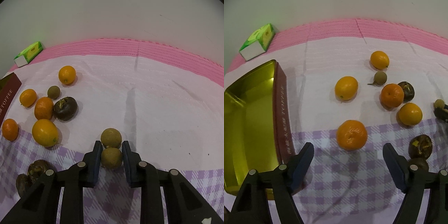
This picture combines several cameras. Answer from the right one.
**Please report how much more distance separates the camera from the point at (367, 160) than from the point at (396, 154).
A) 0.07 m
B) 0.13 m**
A)

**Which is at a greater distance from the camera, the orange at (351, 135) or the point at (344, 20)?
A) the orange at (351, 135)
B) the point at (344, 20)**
B)

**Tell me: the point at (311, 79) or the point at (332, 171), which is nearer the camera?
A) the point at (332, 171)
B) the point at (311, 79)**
A)

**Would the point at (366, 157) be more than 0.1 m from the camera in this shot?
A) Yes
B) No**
A)

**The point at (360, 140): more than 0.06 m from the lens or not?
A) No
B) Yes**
B)

